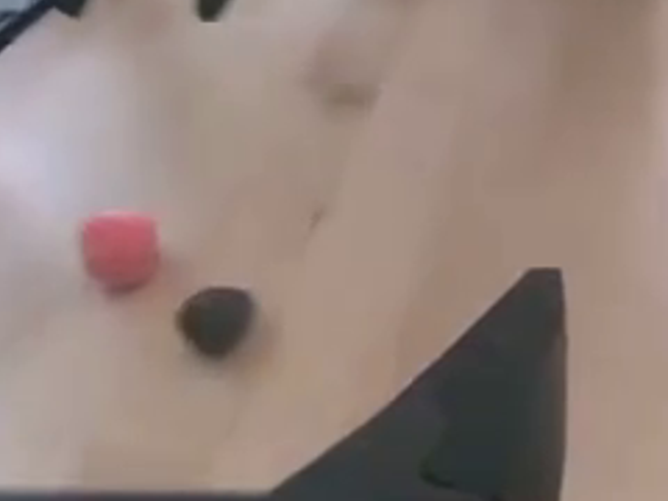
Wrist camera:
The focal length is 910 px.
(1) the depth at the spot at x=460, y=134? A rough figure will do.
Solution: 17 inches
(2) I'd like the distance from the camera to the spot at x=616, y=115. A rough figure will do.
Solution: 16 inches
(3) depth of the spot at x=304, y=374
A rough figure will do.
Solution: 13 inches
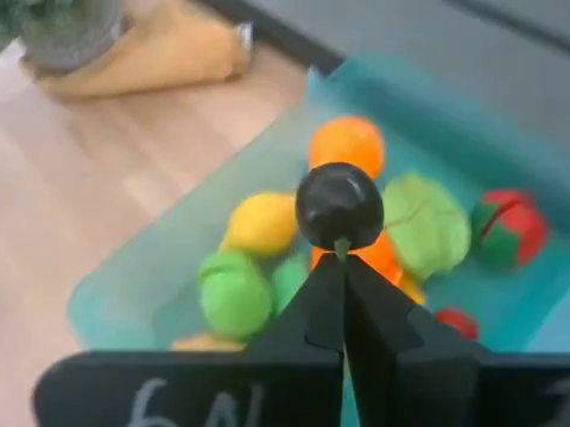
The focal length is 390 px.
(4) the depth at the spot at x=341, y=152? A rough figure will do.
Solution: 10 inches
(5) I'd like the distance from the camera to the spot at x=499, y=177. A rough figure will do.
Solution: 10 inches
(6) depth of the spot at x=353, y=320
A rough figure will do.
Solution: 3 inches
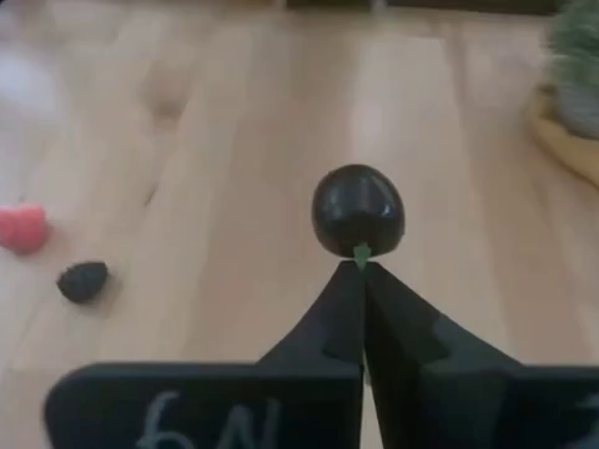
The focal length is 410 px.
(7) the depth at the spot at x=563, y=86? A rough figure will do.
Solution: 12 inches
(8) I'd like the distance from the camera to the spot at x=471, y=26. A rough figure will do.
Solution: 17 inches
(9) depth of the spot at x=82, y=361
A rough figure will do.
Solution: 9 inches
